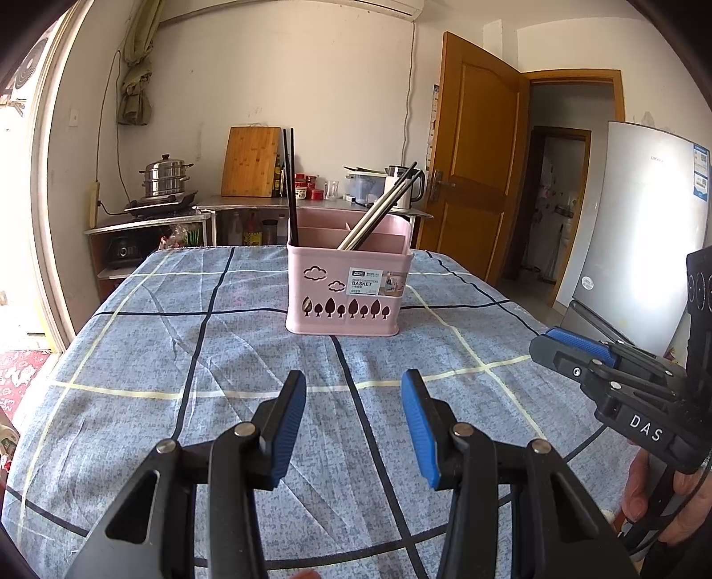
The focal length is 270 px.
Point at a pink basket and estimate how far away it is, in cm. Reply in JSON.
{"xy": [339, 292], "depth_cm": 31.7}
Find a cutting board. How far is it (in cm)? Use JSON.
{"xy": [250, 155], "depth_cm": 131.5}
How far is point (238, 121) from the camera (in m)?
1.235
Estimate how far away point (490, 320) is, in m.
0.410
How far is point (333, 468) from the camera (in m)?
0.177
